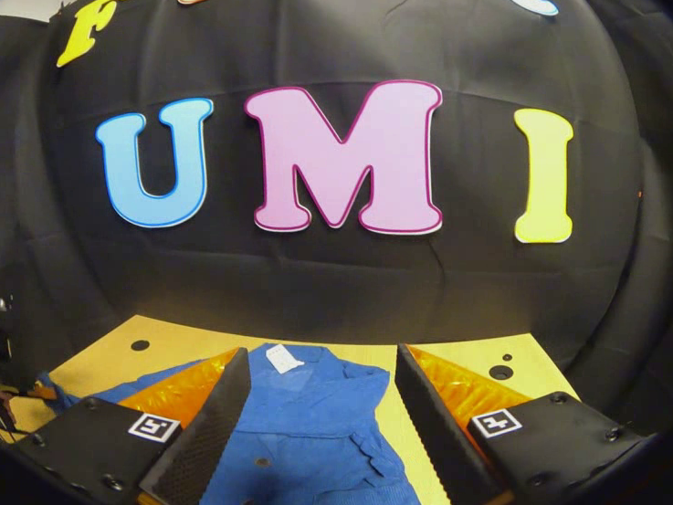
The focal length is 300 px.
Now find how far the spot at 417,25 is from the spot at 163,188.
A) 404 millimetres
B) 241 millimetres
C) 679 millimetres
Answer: C
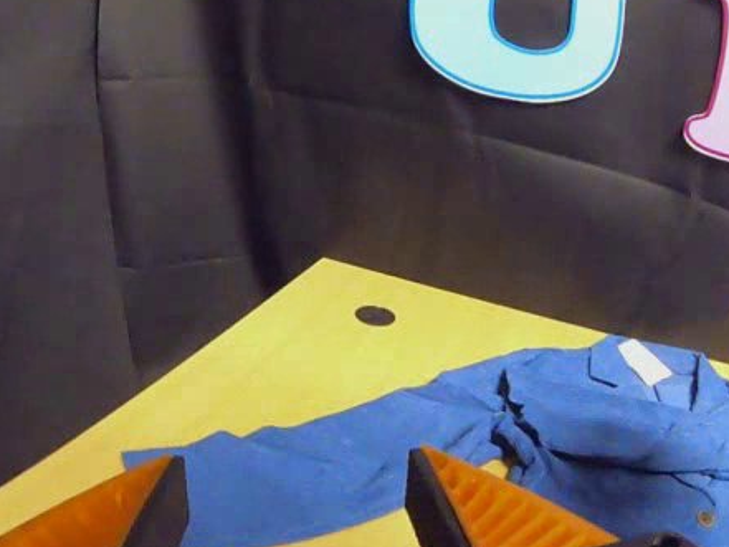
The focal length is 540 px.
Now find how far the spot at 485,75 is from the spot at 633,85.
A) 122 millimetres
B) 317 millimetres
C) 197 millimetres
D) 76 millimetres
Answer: C
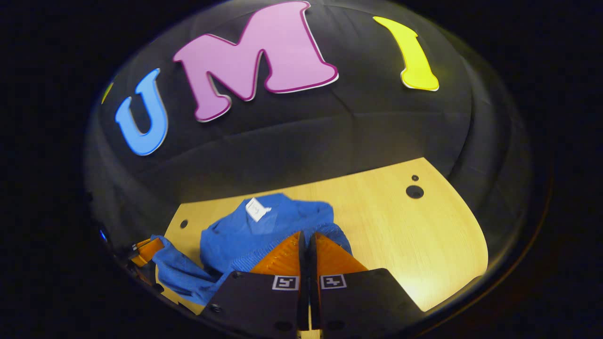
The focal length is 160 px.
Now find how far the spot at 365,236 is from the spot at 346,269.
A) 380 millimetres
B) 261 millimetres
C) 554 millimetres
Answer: B
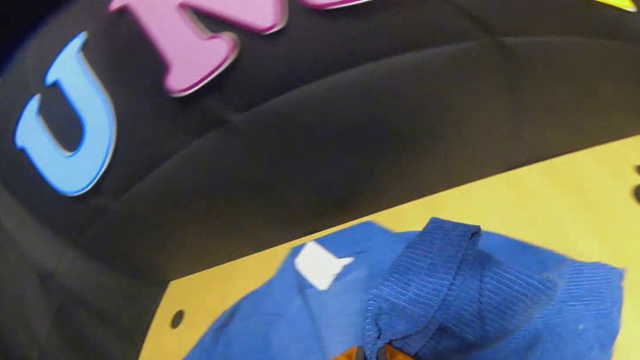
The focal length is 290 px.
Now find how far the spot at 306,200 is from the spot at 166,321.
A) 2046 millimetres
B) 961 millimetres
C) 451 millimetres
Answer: C
